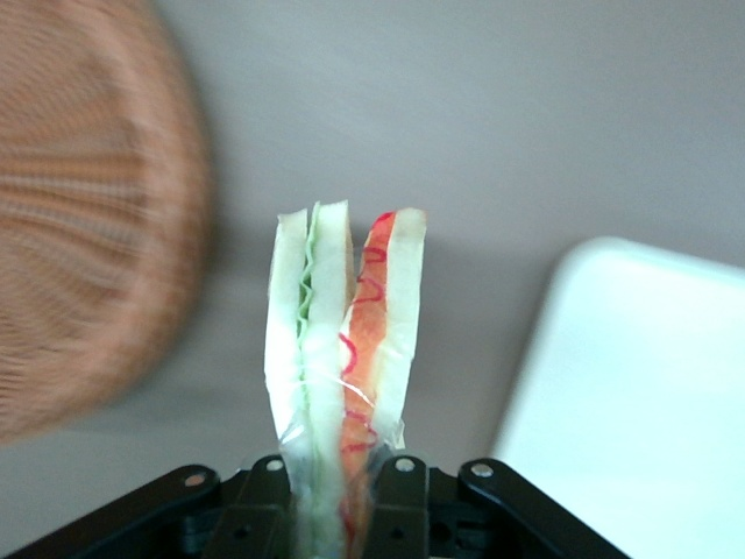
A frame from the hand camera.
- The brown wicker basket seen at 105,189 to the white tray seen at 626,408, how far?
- Approximately 0.362 m.
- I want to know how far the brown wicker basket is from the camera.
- Approximately 0.256 m.
